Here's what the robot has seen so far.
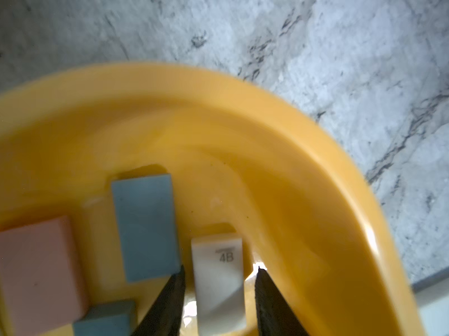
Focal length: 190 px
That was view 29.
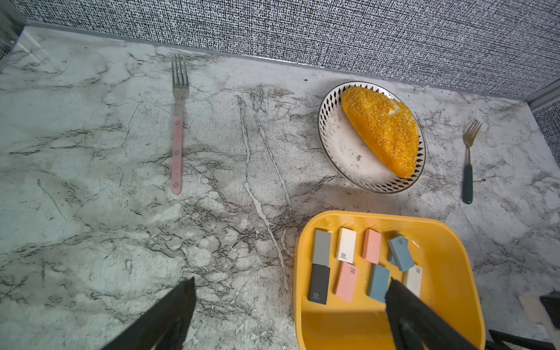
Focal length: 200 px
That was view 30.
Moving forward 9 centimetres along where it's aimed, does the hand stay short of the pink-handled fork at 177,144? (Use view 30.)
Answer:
yes
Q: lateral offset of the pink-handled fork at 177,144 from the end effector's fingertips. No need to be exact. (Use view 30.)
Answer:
left: 16 centimetres
